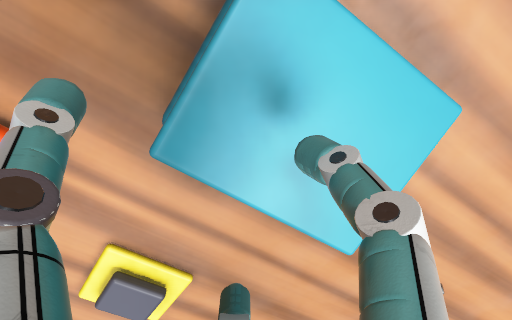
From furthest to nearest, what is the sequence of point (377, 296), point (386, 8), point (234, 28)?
point (386, 8), point (234, 28), point (377, 296)

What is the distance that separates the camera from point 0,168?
0.202 ft

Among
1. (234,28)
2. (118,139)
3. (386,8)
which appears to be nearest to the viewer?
(234,28)

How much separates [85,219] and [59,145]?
185 millimetres

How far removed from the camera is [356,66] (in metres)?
0.143

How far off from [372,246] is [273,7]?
108 millimetres

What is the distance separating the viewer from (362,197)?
0.076 m

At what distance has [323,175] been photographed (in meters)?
0.095

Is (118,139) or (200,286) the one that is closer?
(118,139)

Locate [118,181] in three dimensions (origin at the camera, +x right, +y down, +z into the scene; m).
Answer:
(-0.099, 0.016, 0.213)

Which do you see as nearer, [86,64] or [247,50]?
[247,50]

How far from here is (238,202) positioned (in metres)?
0.226

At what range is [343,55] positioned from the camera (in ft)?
0.459

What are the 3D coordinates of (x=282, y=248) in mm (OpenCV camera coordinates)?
(23, 76, 254)

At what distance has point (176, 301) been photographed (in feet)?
0.955

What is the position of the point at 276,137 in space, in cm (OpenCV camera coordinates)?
(1.0, -1.1, 14.7)

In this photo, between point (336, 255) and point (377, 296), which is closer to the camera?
point (377, 296)

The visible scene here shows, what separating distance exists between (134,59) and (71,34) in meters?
0.034

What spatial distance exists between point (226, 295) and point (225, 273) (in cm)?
13.0

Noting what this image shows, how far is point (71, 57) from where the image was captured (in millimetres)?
167

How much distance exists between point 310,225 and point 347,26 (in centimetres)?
10.4

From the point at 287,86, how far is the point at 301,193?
57mm

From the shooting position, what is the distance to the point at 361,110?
0.150 metres
